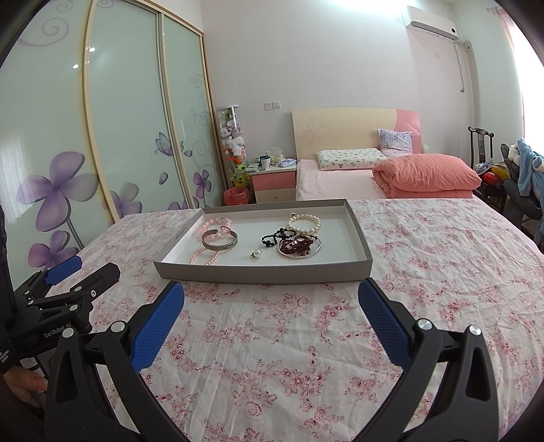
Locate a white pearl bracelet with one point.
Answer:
[304, 223]

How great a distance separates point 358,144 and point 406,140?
56.1 centimetres

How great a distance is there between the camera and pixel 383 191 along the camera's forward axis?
4.135ft

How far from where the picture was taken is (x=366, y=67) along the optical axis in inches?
65.62

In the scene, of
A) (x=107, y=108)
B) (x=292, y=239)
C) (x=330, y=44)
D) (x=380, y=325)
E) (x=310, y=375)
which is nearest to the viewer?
(x=380, y=325)

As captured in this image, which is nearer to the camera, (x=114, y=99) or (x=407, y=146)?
(x=114, y=99)

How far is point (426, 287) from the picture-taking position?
21.2 centimetres

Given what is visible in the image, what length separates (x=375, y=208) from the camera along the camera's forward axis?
0.44m

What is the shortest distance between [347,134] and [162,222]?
206.0 cm

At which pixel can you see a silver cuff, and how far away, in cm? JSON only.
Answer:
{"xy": [219, 241], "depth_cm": 39.4}

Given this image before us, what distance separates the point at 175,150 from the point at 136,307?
1.55 m

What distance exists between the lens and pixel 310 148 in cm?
212.6

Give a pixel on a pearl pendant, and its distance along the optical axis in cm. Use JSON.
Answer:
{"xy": [255, 254], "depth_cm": 33.3}

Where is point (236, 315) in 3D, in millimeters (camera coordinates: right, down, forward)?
(-43, 115, 235)

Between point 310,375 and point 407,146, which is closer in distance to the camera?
point 310,375

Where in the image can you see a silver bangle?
(299, 247)

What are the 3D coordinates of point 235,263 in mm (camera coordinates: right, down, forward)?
(-57, 68, 326)

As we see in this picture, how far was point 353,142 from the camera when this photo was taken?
2024 mm

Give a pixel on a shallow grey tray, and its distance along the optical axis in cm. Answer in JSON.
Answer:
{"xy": [258, 272], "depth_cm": 26.6}

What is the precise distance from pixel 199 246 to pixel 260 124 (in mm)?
2092

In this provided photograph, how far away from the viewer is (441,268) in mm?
231

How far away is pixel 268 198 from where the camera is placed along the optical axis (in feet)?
7.09
